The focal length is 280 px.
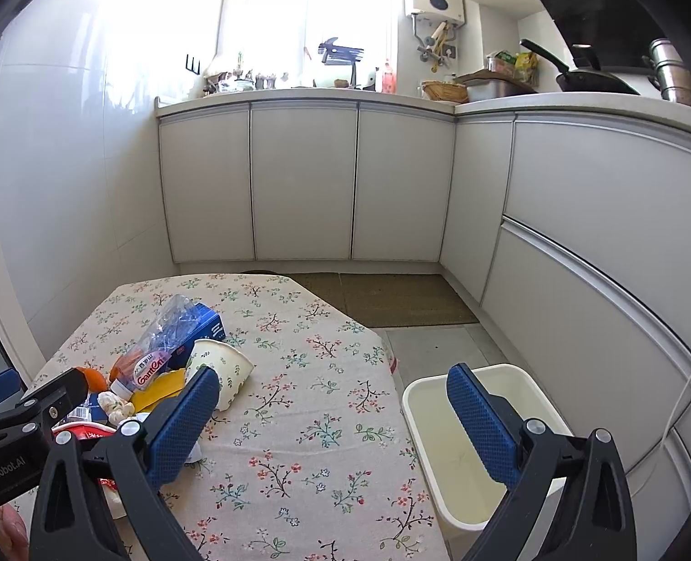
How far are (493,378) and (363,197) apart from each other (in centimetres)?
85.1

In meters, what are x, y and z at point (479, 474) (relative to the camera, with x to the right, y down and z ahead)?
(0.266, 0.369, 0.400)

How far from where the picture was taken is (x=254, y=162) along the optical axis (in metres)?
0.954

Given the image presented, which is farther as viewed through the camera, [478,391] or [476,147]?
[476,147]

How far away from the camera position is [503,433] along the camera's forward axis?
6.4 cm

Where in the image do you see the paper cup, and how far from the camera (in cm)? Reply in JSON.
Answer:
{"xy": [223, 368], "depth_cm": 30.5}

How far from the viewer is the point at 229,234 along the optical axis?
1.070 metres

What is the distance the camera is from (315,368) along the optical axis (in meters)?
0.374

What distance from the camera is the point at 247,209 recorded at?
1.032 metres

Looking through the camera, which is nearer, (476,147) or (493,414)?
(493,414)

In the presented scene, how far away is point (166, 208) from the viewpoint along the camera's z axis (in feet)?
3.215

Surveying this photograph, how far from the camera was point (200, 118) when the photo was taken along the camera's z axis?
2.749 feet

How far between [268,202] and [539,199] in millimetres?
919

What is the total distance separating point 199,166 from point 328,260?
0.670 metres

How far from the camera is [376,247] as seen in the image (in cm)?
116.7

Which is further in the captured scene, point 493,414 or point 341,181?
point 341,181

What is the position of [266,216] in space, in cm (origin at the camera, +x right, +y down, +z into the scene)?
(-30.9, -25.5, 105.4)

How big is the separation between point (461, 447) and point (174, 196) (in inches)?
49.68
